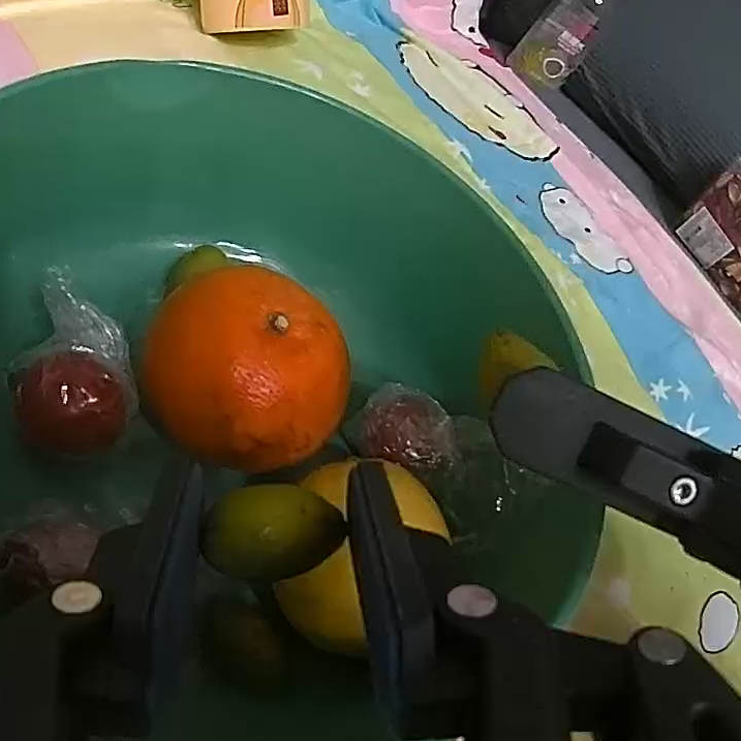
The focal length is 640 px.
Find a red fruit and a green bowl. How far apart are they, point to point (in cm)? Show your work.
Red fruit: pixel (70, 397), depth ≈ 17.3 cm
Green bowl: pixel (87, 168), depth ≈ 19.6 cm
Gap in the image plane ≈ 7.1 cm
Depth gap = 19.6 - 17.3 = 2.3 cm
Total distance = sqrt(gap in the image plane^2 + depth gap^2) = sqrt(7.1^2 + 2.3^2) = 7.5 cm
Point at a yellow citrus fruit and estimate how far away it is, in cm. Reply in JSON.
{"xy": [317, 603], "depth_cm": 15.0}
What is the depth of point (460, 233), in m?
0.213
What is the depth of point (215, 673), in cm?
15.5
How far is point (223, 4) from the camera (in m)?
0.345
